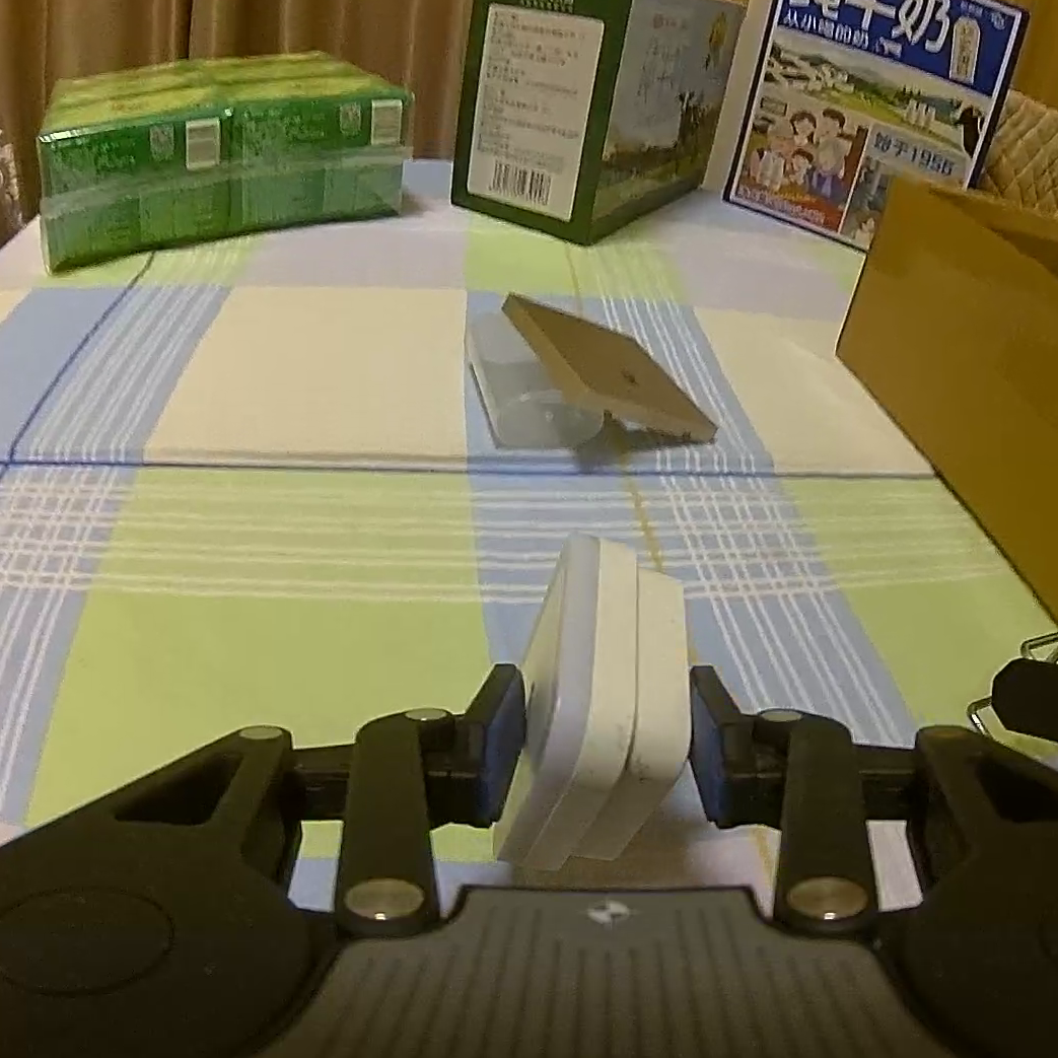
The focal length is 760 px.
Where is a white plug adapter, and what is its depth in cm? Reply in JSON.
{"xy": [602, 705], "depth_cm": 12.8}
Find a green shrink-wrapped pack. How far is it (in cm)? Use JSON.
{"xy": [220, 156], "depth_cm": 40.9}
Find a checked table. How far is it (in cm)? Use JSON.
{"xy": [220, 584], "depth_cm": 24.4}
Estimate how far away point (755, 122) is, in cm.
64.0
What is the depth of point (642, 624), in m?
0.147
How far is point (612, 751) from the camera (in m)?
0.124
